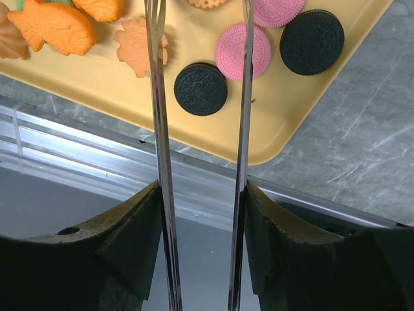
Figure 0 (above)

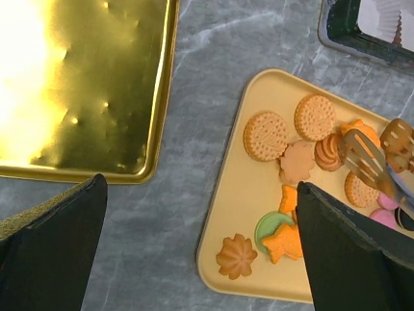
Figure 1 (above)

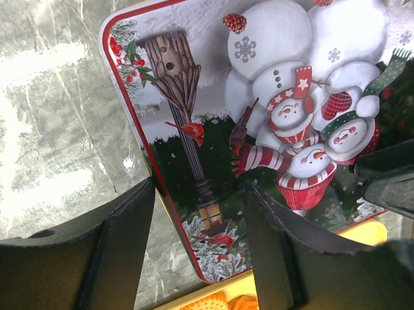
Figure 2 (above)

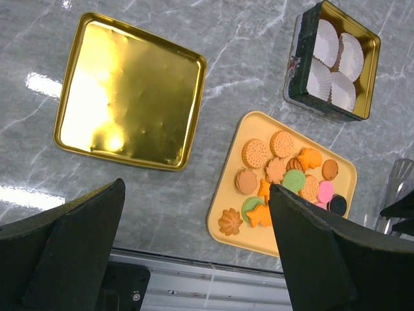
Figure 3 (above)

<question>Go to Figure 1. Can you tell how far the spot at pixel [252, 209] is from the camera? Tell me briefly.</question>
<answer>The spot at pixel [252, 209] sits about 376 millimetres away.</answer>
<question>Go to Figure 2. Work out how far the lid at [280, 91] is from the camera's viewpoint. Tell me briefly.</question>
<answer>About 137 millimetres from the camera.</answer>
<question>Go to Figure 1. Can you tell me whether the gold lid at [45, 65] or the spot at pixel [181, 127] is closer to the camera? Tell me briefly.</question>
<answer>the gold lid at [45, 65]</answer>
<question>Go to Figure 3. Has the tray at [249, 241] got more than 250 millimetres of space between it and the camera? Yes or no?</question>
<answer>yes</answer>
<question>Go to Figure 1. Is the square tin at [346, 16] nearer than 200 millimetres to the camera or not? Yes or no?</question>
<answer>no</answer>
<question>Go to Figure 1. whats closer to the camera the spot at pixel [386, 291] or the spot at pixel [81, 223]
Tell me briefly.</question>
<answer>The spot at pixel [386, 291], by the look of it.</answer>
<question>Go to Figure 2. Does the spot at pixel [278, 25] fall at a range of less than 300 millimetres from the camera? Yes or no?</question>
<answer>yes</answer>
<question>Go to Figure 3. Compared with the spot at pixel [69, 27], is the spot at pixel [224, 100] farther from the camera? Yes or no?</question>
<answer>yes</answer>
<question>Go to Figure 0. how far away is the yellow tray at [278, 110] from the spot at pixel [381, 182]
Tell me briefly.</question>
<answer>That's roughly 156 millimetres.</answer>
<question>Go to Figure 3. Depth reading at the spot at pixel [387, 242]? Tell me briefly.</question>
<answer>I'd say 66 millimetres.</answer>
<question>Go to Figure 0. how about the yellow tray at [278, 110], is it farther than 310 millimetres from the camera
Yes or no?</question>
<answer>no</answer>
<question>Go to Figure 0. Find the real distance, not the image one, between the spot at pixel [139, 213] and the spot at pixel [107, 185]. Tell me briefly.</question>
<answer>Roughly 237 millimetres in a straight line.</answer>
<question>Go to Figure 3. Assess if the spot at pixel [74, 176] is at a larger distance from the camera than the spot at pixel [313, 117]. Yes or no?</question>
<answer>no</answer>
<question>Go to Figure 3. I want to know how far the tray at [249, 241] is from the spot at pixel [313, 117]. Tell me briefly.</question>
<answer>Close to 265 millimetres.</answer>
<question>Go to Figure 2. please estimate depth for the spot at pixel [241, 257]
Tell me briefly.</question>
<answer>I'd estimate 175 millimetres.</answer>
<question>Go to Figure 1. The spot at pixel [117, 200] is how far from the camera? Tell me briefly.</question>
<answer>That's 323 millimetres.</answer>
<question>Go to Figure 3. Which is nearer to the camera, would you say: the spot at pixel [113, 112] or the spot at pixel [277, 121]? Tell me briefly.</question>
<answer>The spot at pixel [113, 112] is closest.</answer>
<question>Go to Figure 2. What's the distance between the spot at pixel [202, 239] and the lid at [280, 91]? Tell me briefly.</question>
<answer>Looks like 96 millimetres.</answer>
